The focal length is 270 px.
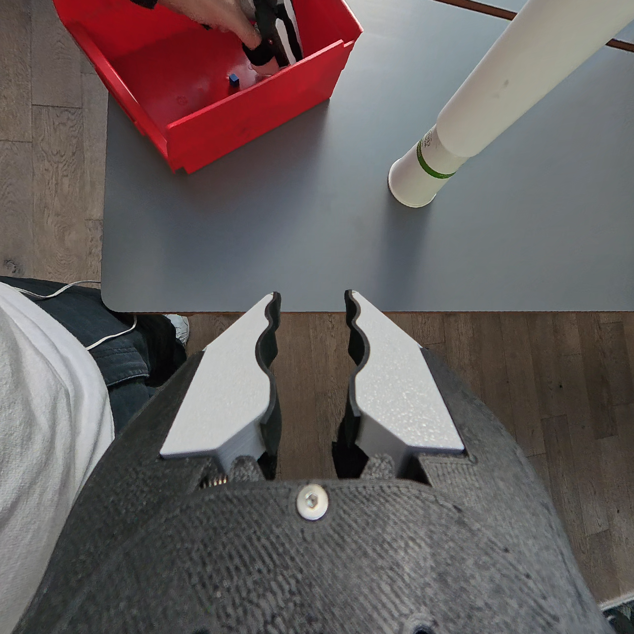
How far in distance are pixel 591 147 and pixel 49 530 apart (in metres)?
0.975

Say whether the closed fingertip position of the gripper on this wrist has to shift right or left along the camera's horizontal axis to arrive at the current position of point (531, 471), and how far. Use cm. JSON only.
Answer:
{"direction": "right", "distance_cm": 4.9}

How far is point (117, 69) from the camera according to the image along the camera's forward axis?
368mm

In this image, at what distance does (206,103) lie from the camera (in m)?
0.390

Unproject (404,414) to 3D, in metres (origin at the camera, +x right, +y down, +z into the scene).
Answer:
(0.023, 0.026, 0.071)

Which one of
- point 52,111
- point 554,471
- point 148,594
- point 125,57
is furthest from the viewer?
point 554,471

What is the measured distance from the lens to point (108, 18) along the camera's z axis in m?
0.333

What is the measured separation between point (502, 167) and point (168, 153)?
0.554m

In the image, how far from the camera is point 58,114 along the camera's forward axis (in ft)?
3.360

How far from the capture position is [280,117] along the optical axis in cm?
39.0

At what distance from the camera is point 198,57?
39.3 cm

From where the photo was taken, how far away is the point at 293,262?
39.9 cm

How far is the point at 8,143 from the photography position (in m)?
0.982

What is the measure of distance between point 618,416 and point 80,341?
91.09 inches

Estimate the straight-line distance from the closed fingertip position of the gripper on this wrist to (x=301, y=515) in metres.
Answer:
0.115

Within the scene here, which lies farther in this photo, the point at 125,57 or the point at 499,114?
the point at 125,57

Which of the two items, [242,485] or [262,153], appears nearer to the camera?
[242,485]

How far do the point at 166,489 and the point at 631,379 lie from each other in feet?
7.675

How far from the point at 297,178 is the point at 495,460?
1.424 ft

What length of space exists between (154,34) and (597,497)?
238.1 centimetres

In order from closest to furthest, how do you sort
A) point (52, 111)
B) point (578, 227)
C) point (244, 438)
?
point (244, 438) < point (578, 227) < point (52, 111)

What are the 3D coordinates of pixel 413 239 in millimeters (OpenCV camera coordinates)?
(161, -129, 444)

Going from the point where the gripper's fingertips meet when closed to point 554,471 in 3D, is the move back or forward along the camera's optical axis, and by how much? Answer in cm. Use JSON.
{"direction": "forward", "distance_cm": 119.4}

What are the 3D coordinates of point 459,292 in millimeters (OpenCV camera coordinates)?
(244, -43, 454)

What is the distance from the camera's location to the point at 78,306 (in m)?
0.370

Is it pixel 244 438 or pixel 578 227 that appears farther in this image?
pixel 578 227

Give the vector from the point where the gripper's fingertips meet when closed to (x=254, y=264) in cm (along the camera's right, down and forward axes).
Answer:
(-8.9, -6.2, 23.3)
